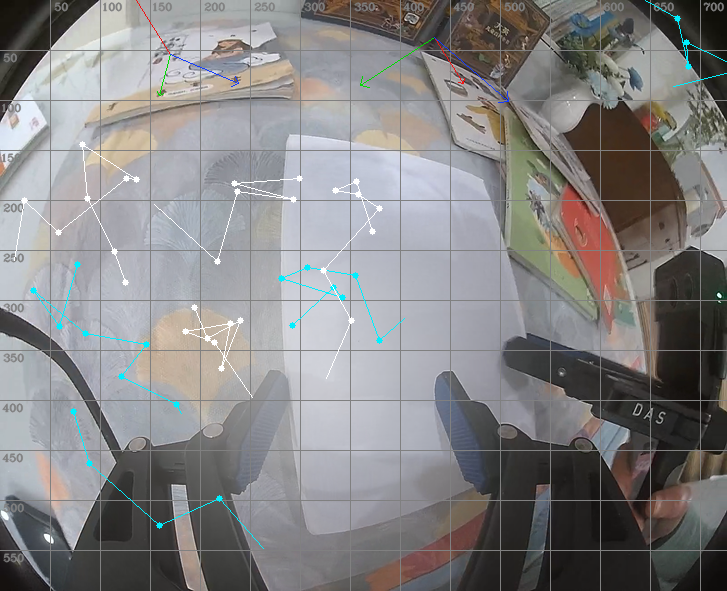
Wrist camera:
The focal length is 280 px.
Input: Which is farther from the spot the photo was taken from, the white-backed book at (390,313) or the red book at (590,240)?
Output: red book
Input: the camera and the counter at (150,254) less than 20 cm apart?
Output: yes
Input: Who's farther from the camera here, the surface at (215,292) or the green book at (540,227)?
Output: green book at (540,227)
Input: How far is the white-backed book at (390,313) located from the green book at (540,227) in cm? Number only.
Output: 18.2
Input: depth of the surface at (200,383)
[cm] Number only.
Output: 10.1
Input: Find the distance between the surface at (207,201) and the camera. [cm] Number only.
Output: 12.2
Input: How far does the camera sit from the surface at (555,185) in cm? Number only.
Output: 24.1
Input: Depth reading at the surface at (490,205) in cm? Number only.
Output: 19.9
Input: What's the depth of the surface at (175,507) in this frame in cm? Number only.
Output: 7.8
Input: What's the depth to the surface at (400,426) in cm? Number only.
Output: 12.6
